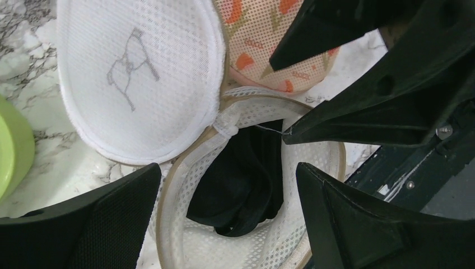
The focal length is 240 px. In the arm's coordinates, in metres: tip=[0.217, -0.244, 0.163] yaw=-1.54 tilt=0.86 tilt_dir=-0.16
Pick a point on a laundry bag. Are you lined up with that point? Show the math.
Laundry bag: at (155, 109)
Going straight down, the gripper lands at: (218, 159)
Error right in the image: about -0.046 m
Error up in the image: about 0.037 m
Image right, in the arm's axes = (cos(yaw), sin(yaw)) = (cos(-1.54), sin(-1.54)) = (0.031, -1.000)
Image up, in the arm's axes = (-sin(yaw), cos(yaw)) = (1.000, 0.031)
Move = error right * image right + error up * image up = -0.046 * (0.031, -1.000) + 0.037 * (1.000, 0.031) = (0.036, 0.047) m
New position = tip + move = (0.217, -0.244) + (0.036, 0.047) = (0.253, -0.197) m
Distance to move = sqrt(0.036^2 + 0.047^2) = 0.059 m
Lined up (within 0.02 m)? 0.059 >= 0.02, so no
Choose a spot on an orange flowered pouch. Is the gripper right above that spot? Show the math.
Orange flowered pouch: at (257, 19)
Going straight down, the gripper lands at: (218, 159)
Error right in the image: about 0.051 m
Error up in the image: about 0.138 m
Image right, in the arm's axes = (cos(yaw), sin(yaw)) = (cos(-1.54), sin(-1.54)) = (0.031, -1.000)
Image up, in the arm's axes = (-sin(yaw), cos(yaw)) = (1.000, 0.031)
Move = error right * image right + error up * image up = 0.051 * (0.031, -1.000) + 0.138 * (1.000, 0.031) = (0.140, -0.047) m
New position = tip + move = (0.217, -0.244) + (0.140, -0.047) = (0.357, -0.291) m
Distance to move = sqrt(0.140^2 + (-0.047)^2) = 0.148 m
Lined up (within 0.02 m)? 0.148 >= 0.02, so no
